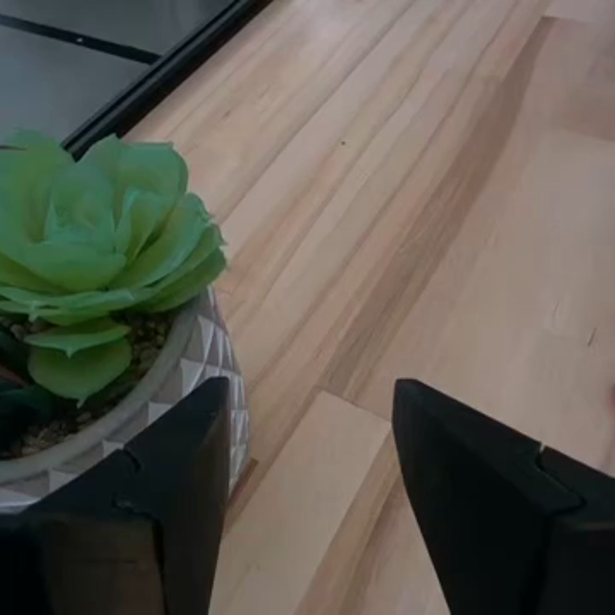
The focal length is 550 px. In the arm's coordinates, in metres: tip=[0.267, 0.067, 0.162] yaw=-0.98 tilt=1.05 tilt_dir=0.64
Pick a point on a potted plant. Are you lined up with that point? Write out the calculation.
Potted plant: at (38, 292)
Spot straight below the gripper: (317, 606)
Error right in the image ≈ -0.076 m
Error up in the image ≈ 0.050 m
Image right, in the arm's axes = (cos(yaw), sin(yaw)) = (cos(-0.98), sin(-0.98)) = (0.557, -0.830)
Image up, in the arm's axes = (-sin(yaw), cos(yaw)) = (0.830, 0.557)
Move = error right * image right + error up * image up = -0.076 * (0.557, -0.830) + 0.050 * (0.830, 0.557) = (-0.001, 0.091) m
Goal = tip + move = (0.267, 0.067) + (-0.001, 0.091) = (0.266, 0.158) m
Distance to move = sqrt((-0.001)^2 + 0.091^2) = 0.091 m
Lined up (within 0.02 m)? 0.091 >= 0.02, so no
